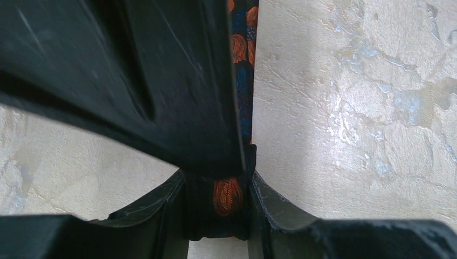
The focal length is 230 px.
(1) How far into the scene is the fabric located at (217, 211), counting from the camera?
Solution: About 4.6 in.
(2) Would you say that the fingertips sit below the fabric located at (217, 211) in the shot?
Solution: No.
